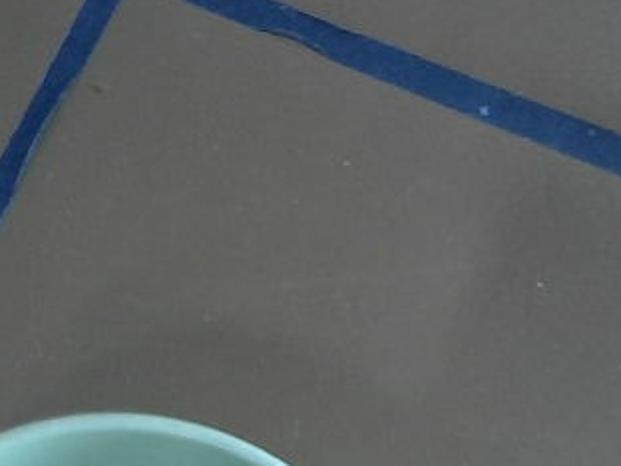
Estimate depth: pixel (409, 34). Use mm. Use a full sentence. From the lens, pixel (409, 34) is about 248 millimeters away.
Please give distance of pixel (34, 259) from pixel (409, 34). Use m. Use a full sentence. As the crow flies, pixel (34, 259) to pixel (409, 34) is 0.116 meters.
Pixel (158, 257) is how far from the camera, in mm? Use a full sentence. The distance from the camera to pixel (158, 257) is 246 millimeters.
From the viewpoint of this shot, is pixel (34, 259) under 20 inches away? yes
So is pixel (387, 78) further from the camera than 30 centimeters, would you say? no
